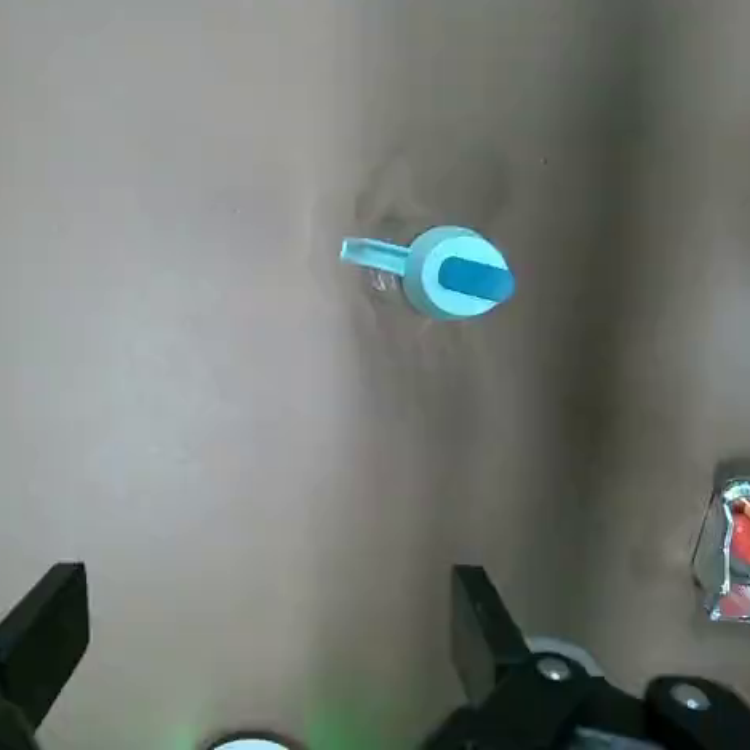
**Question:** Is the light blue cap at (458, 277) to your left, gripper-wise?
[A] No
[B] Yes
**Answer:** [A] No

**Question:** How deep is the light blue cap at (458, 277) relative to the fingertips, in the gripper's pointing direction?
[A] 1132 mm
[B] 552 mm
[C] 132 mm
[D] 270 mm
**Answer:** [D] 270 mm

**Question:** How big a vertical shift, in the end effector's frame, aims the gripper at the light blue cap at (458, 277)?
[A] 82 mm down
[B] 82 mm up
**Answer:** [B] 82 mm up

